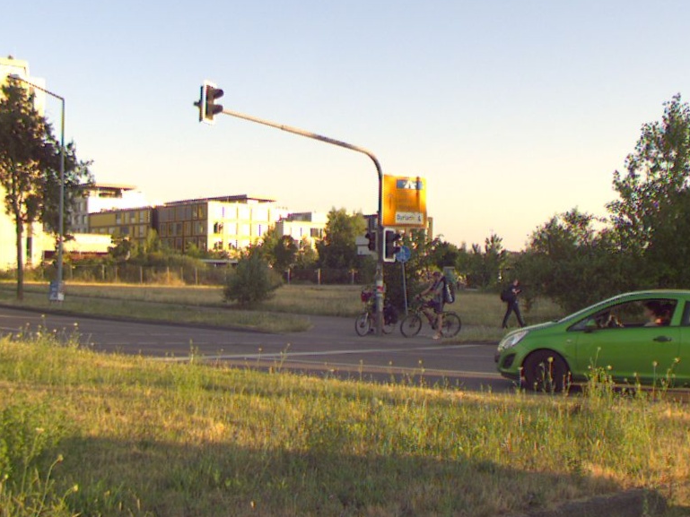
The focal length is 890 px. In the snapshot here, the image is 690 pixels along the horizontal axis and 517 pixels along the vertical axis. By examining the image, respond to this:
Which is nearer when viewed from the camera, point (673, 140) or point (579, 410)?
point (579, 410)

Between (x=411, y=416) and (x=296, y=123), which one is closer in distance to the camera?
(x=411, y=416)

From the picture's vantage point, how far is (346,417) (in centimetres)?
781

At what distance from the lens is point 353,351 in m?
19.4

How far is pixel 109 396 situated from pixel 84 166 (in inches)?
1430

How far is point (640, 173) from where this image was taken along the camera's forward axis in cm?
3293

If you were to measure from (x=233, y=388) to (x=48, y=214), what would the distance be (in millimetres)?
38272

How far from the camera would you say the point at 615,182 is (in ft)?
108

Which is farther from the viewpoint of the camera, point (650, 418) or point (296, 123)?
point (296, 123)

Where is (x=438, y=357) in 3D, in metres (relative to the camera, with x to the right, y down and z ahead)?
(1.84, 1.93, 18.10)

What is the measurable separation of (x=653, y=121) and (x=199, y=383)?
26882 mm

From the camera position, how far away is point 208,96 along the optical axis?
70.4ft

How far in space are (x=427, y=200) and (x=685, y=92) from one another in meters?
11.1

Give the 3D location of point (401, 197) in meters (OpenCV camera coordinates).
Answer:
(1.62, -1.74, 26.69)

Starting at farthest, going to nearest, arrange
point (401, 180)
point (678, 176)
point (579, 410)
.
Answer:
point (678, 176) > point (401, 180) > point (579, 410)

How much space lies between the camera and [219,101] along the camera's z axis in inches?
845

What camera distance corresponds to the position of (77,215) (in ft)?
150

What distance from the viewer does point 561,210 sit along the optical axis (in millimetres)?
32742

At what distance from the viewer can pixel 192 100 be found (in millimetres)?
21495

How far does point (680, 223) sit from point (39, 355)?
25873 mm

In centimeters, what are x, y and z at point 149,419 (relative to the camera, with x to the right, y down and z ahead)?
(-175, 139, 779)

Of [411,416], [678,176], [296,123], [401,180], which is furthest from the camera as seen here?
[678,176]

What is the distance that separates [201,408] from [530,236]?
2602cm
